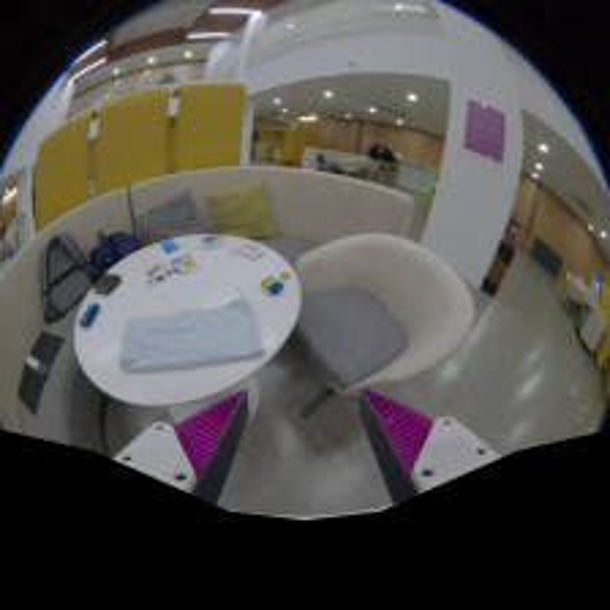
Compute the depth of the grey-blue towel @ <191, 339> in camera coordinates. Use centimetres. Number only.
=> 53.4
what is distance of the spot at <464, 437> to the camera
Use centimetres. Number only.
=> 7.7
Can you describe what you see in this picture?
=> A round white table holding a light blue cloth and several small items stands between a curved bench with cushions and a tub chair, in a large indoor space with yellow panels and a grey floor.
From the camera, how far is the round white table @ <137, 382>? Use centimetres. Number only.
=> 42.2
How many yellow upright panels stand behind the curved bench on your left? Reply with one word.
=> Three
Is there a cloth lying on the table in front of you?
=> Yes, there is.
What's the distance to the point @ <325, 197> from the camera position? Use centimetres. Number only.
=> 146.2
